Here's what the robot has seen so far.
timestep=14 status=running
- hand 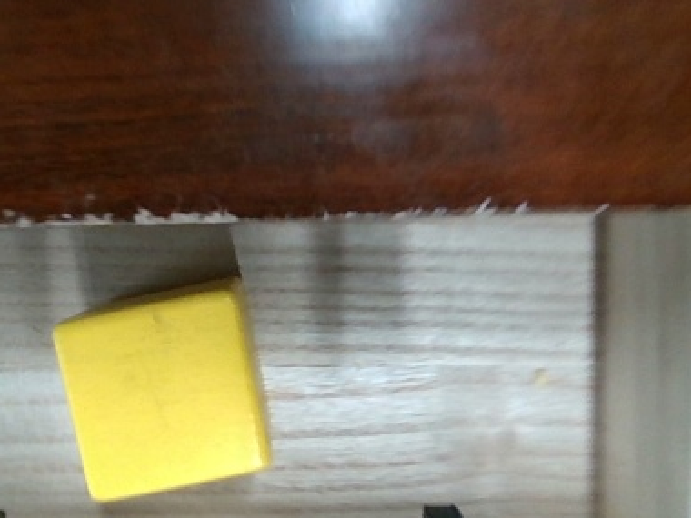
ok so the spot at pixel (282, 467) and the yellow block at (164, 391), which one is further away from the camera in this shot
The spot at pixel (282, 467) lies farther out.
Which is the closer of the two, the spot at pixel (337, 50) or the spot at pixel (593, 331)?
The spot at pixel (337, 50) is the nearer one.
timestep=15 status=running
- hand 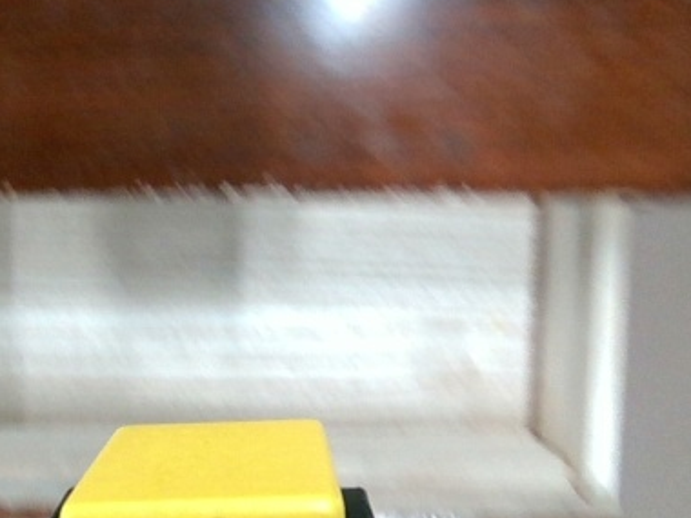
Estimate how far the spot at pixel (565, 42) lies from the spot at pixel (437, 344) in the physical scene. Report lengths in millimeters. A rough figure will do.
I'd say 140 mm.
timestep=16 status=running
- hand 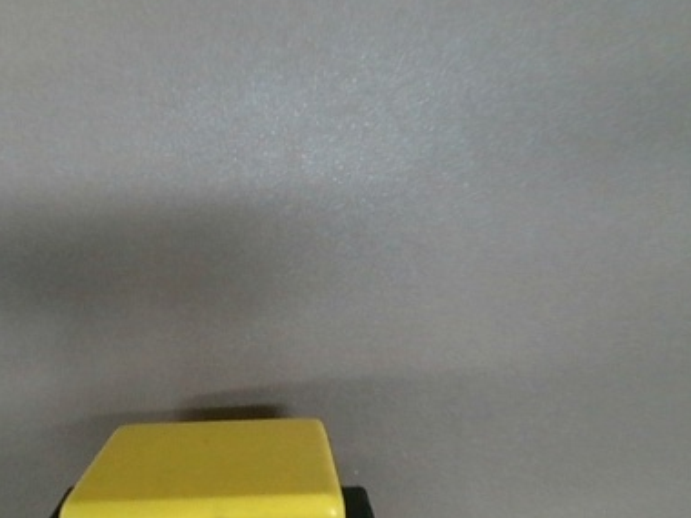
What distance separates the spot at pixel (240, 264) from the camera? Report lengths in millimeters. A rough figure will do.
The spot at pixel (240, 264) sits about 175 mm away.
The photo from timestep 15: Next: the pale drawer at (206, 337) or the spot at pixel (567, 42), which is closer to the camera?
Should be the spot at pixel (567, 42).
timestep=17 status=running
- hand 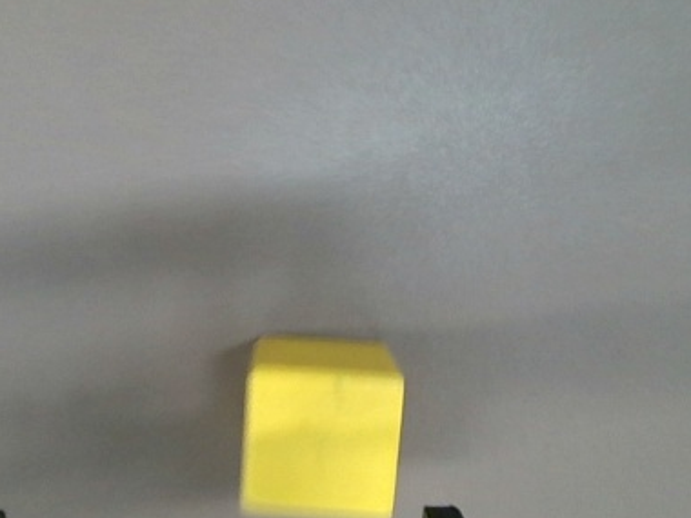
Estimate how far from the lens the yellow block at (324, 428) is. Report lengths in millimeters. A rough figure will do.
Around 222 mm.
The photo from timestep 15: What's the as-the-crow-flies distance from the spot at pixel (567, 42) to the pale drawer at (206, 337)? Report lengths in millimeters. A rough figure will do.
About 183 mm.
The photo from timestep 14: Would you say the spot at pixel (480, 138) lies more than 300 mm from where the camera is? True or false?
false
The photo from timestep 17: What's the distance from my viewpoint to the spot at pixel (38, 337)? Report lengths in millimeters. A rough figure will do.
Estimated at 257 mm.
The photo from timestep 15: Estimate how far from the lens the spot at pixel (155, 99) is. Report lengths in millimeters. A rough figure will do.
Maybe 218 mm.
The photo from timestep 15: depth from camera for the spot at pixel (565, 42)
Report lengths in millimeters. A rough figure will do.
Close to 232 mm.
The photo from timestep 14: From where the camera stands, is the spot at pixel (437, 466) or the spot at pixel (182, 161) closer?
Pretty sure it's the spot at pixel (182, 161).
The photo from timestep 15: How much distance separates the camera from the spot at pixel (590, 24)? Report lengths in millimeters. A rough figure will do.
I'd say 233 mm.
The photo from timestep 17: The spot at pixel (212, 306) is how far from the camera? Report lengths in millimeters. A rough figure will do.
Roughly 261 mm from the viewpoint.
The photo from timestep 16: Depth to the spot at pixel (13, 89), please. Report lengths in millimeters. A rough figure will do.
Around 161 mm.
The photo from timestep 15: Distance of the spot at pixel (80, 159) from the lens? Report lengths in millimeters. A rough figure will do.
Depth: 216 mm.
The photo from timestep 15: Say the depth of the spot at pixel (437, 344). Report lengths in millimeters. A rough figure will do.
Approximately 318 mm.
